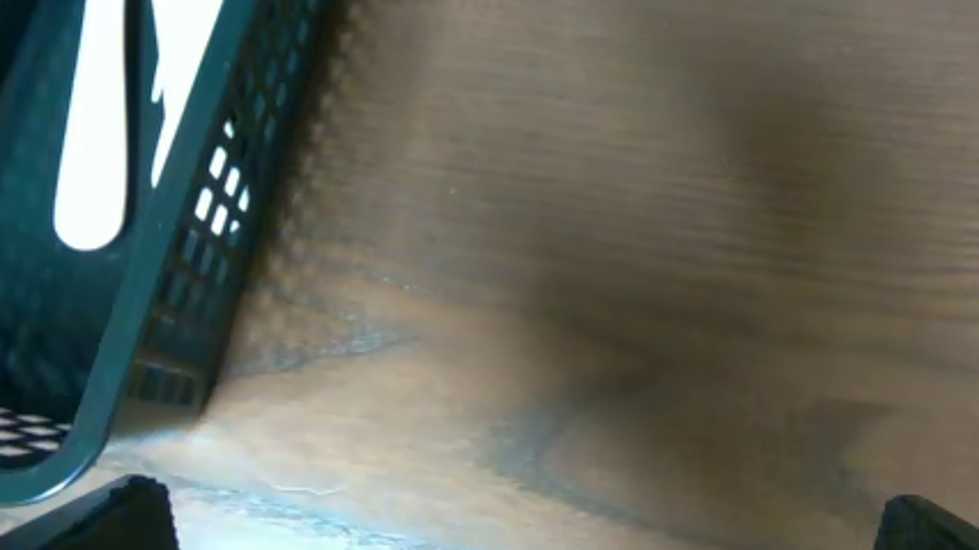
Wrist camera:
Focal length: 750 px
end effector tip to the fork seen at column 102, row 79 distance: 238 millimetres
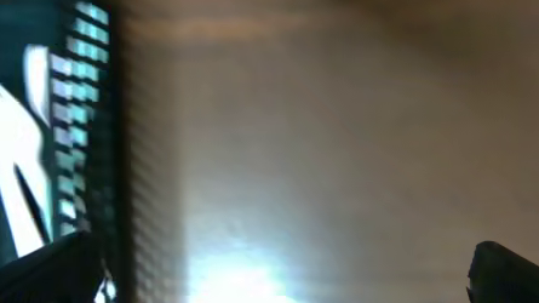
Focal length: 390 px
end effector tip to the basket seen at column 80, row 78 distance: 212 millimetres
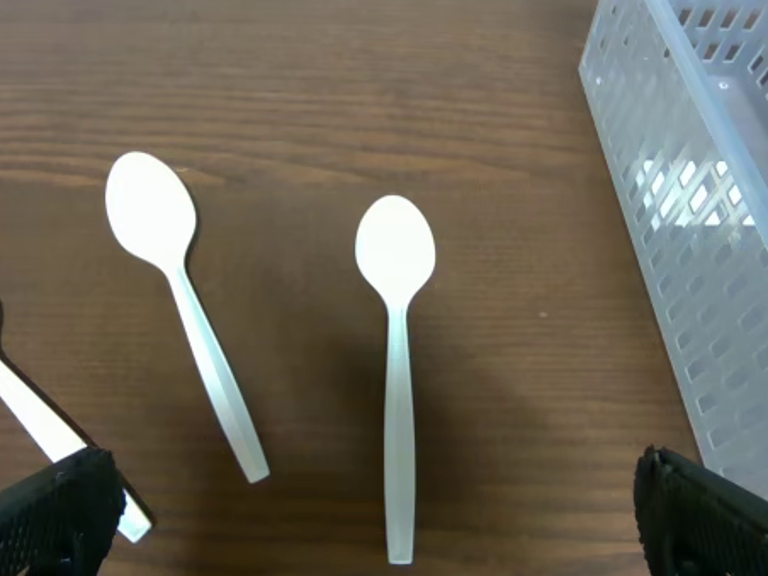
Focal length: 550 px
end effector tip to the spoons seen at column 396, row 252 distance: 171 millimetres
